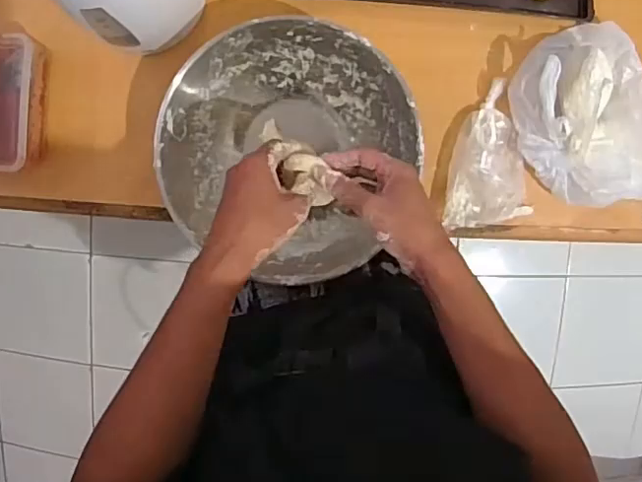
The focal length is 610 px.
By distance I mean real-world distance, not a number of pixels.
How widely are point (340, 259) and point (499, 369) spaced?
0.781ft

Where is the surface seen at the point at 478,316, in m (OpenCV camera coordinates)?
(0.124, 0.061, 0.464)

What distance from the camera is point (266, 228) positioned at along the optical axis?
0.483 m

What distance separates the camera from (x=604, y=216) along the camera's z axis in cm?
68.6

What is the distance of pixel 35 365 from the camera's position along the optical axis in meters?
1.465

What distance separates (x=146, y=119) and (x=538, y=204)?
480mm

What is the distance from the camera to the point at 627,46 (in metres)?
0.635

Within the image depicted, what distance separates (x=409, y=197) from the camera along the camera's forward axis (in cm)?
50.9

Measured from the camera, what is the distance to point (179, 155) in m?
0.630

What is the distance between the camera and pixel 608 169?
2.022ft

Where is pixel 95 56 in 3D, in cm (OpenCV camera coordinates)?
(-27.4, -22.5, 68.2)

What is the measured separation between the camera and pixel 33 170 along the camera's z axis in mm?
683

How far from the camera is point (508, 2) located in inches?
25.89

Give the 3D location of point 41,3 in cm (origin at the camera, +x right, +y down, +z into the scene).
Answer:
(-35.0, -29.9, 66.6)
